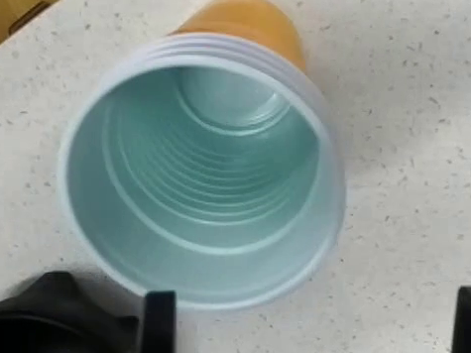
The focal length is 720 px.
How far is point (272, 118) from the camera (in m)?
0.339
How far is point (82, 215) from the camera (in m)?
0.260
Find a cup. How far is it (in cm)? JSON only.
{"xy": [202, 184], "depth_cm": 30.8}
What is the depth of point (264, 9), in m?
0.311
